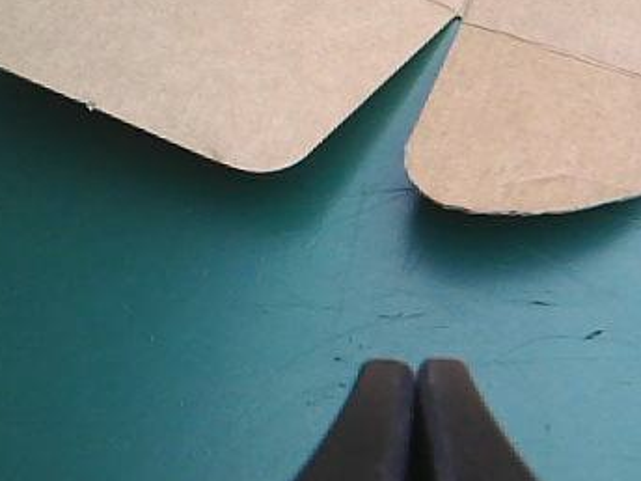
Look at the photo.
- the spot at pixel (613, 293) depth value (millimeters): 285
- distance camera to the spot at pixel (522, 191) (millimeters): 280
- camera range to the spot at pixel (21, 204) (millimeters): 315
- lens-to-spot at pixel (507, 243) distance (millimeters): 294
